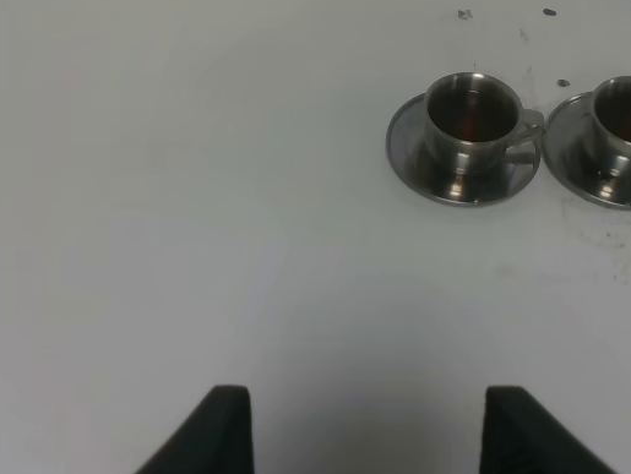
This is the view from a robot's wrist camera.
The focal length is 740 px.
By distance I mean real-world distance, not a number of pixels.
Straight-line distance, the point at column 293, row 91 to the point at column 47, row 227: 17 cm.
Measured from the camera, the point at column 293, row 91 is 48 cm away.
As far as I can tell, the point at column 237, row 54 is 50 cm from the camera.
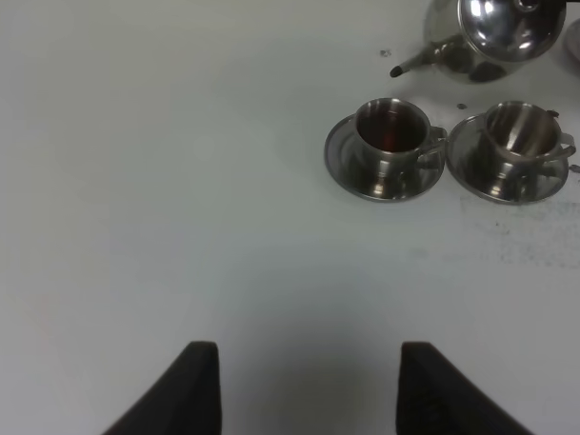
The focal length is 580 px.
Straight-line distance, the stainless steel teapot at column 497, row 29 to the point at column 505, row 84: 14 cm.
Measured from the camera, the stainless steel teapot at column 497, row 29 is 37 cm away.
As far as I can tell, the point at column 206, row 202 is 42 cm from the camera.
